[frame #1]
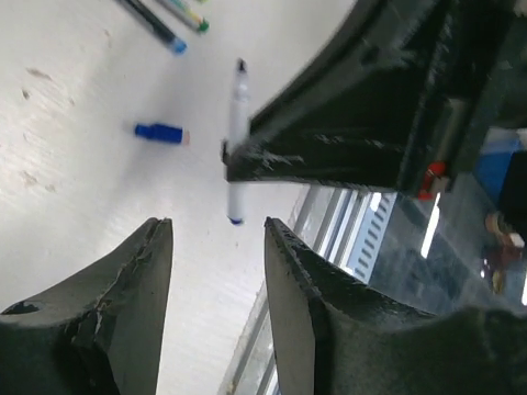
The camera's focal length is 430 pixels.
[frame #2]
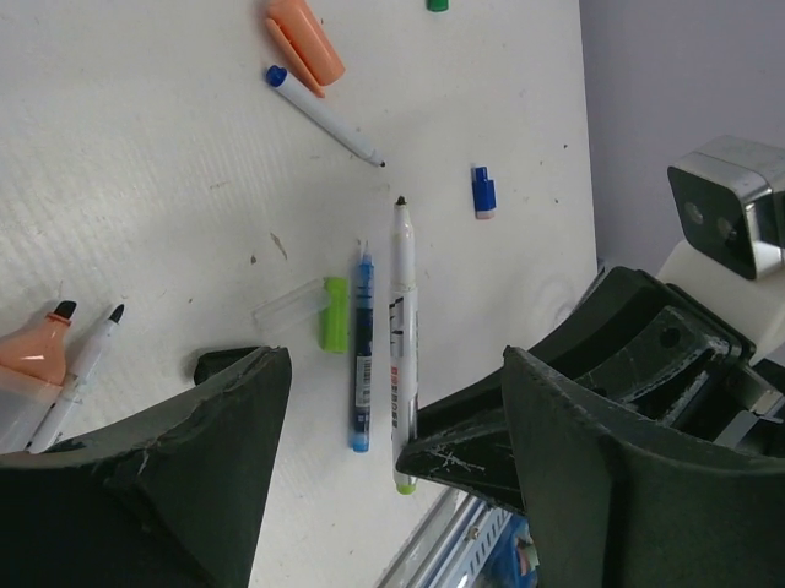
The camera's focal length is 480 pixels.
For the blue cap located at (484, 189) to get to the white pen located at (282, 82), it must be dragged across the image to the left.
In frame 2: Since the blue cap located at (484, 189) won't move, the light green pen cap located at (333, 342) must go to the right in the image to meet it.
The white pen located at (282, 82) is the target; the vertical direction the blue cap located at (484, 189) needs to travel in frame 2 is up.
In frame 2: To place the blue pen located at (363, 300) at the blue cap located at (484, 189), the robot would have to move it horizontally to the right in the image.
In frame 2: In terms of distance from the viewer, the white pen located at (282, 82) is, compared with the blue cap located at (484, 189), closer.
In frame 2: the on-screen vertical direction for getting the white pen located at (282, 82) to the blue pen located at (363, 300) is down
